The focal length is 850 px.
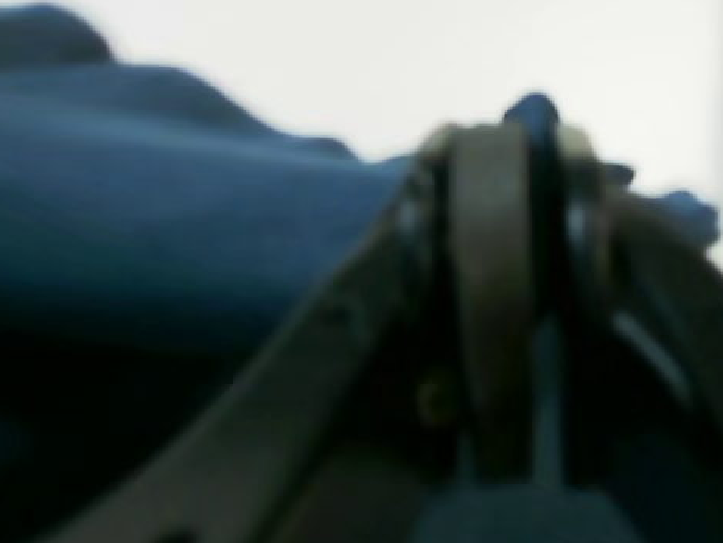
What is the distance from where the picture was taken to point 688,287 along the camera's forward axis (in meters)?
0.082

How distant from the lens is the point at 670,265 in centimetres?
8.5

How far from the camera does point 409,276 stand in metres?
0.092

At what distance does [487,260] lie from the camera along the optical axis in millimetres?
96

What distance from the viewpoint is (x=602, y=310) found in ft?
0.291

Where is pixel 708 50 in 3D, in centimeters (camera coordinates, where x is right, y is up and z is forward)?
(10.2, 6.5, 23.6)

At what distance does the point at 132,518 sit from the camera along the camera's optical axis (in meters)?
0.065

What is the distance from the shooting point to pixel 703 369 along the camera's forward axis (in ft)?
0.232

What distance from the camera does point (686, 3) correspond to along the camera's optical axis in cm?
24.0

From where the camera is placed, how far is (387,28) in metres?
0.230
